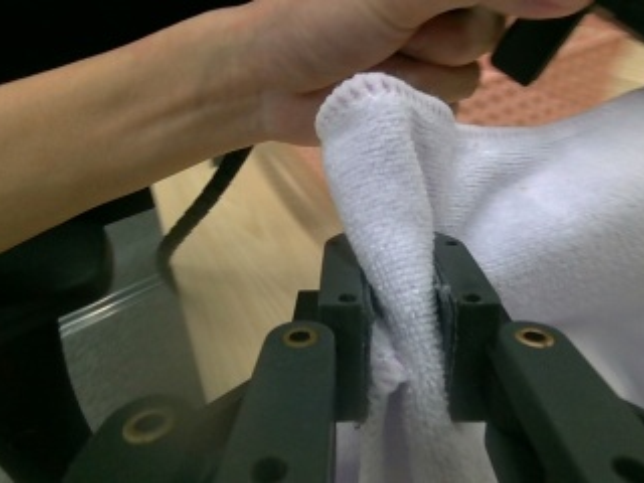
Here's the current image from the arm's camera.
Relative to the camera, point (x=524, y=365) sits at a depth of 2.3 inches.
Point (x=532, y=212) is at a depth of 5.0 inches.
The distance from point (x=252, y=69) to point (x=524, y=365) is 5.6 inches.
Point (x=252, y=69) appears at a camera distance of 6.4 inches.
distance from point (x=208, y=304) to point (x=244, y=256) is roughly 1.9 inches
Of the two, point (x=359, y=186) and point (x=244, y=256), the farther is point (x=244, y=256).
